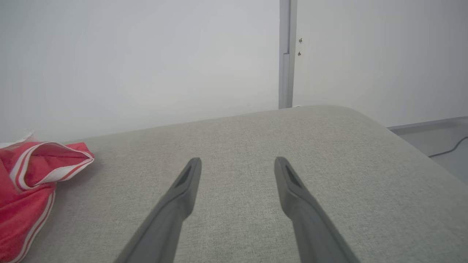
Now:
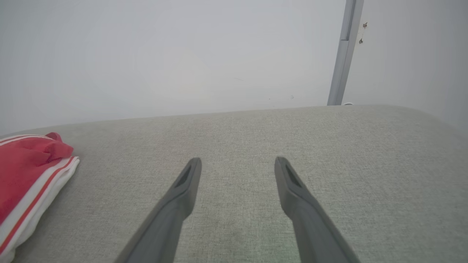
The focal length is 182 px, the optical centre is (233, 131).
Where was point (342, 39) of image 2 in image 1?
[284, 53]
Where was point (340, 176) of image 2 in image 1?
[271, 161]
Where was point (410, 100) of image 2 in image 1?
[347, 99]
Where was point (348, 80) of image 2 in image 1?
[294, 86]
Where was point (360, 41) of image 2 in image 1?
[299, 54]
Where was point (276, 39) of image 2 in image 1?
[228, 56]
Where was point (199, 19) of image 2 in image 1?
[159, 42]
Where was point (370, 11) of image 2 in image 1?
[303, 29]
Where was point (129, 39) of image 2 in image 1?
[93, 62]
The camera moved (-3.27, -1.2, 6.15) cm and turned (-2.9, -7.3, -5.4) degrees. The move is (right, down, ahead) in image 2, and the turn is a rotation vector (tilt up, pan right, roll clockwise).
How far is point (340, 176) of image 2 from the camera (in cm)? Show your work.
Same point in image 1: (271, 161)
Lens distortion: small
Corrected for the turn = (271, 161) rotated by (2.9, 7.3, 5.4) degrees = (293, 157)
Disparity in x = 293 - 340 = -47 px
Pixels from centre = 293 - 233 = 60 px
Depth = (focal length * move right - pixels from centre * move ahead) / disparity = (182 * (-3.27) - 60 * 6.15) / (-47) = (-595.14 - 369) / (-47) = -964.14 / (-47) = 20.5 cm
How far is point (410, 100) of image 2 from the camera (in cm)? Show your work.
Same point in image 1: (347, 99)
Lens distortion: too large to triangulate
Depth by eye: about 55.9 cm
